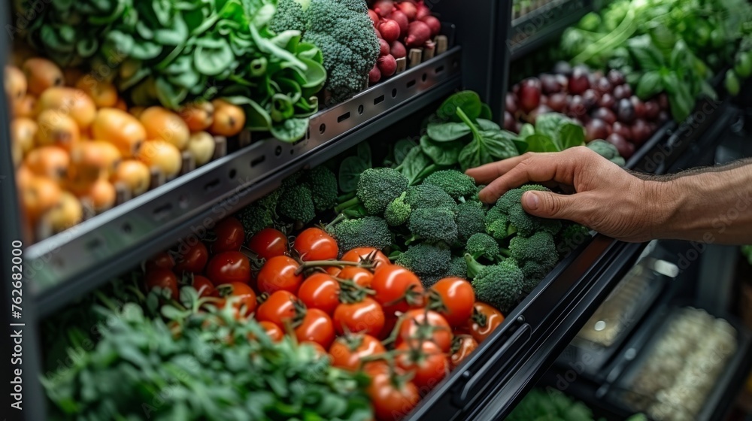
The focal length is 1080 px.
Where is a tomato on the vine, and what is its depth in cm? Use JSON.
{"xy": [354, 350], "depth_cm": 93.2}
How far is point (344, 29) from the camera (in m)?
1.054
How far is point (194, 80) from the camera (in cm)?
90.7
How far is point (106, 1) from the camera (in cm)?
85.2
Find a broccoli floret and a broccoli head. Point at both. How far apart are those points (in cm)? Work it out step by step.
Broccoli floret: at (377, 190), depth ≈ 113.9 cm
Broccoli head: at (523, 216), depth ≈ 113.6 cm
Difference in the image plane ≈ 15.7 cm
Depth difference = 113.9 − 113.6 = 0.3 cm
Straight-line distance = √(difference in the image plane² + depth difference²) = √(15.7² + 0.3²) = 15.7 cm
